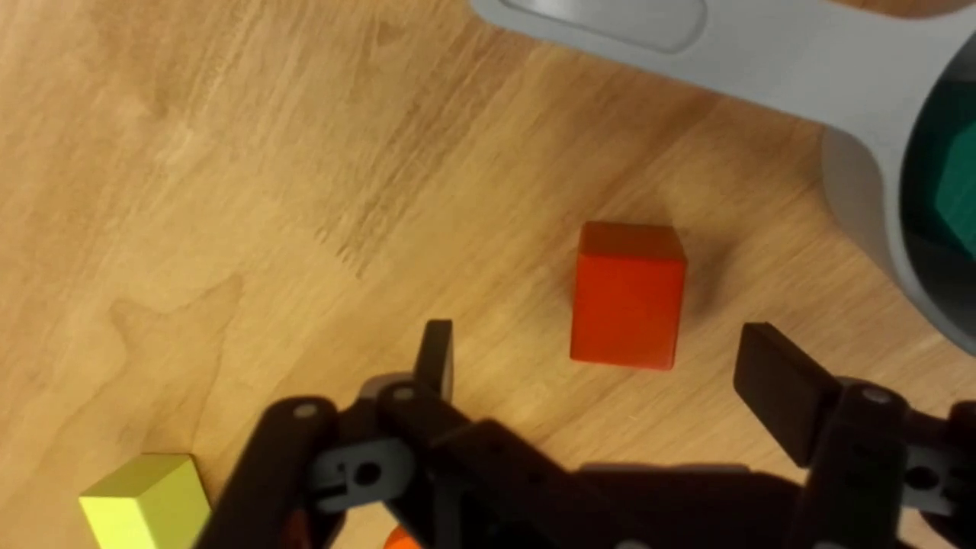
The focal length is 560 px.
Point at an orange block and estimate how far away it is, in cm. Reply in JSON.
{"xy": [627, 305], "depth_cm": 14.7}
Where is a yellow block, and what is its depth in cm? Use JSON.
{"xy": [149, 503], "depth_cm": 22.3}
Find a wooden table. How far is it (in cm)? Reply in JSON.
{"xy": [305, 191], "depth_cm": 19.2}
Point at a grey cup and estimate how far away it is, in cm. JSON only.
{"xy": [858, 183], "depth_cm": 12.1}
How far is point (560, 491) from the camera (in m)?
0.08
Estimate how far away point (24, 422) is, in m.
0.26
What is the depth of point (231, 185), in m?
0.20
